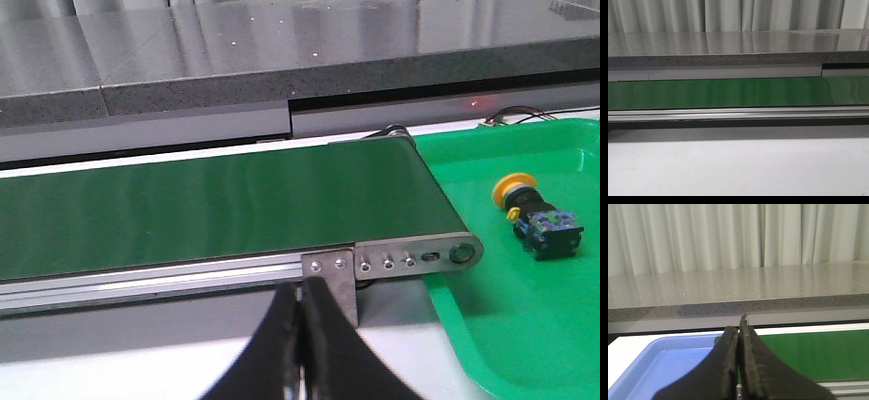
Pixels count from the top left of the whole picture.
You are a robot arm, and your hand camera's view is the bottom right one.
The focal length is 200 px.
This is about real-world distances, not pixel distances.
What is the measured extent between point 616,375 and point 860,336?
53.0cm

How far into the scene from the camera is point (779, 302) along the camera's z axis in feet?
1.961

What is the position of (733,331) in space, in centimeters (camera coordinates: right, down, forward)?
(-0.3, 2.0, 10.5)

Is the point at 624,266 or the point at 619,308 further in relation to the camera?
the point at 624,266

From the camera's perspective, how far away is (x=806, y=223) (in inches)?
43.73

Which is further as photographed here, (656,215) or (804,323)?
(656,215)

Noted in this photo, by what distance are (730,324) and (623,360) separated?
11.85 inches

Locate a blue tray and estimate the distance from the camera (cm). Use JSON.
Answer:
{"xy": [656, 367], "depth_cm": 46.9}

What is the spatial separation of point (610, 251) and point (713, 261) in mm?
586

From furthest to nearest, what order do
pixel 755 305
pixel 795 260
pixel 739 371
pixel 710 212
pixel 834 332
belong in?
pixel 795 260 → pixel 710 212 → pixel 755 305 → pixel 834 332 → pixel 739 371

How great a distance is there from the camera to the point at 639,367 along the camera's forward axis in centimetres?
44.2

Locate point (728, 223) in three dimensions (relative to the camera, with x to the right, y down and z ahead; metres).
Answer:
(-0.060, -0.383, 1.114)

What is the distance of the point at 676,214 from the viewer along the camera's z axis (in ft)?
3.592

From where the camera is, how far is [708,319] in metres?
0.625

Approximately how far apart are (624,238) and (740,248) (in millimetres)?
659

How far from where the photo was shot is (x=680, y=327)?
637 millimetres

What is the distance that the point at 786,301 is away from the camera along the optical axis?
596 mm

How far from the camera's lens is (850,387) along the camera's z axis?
0.291 meters
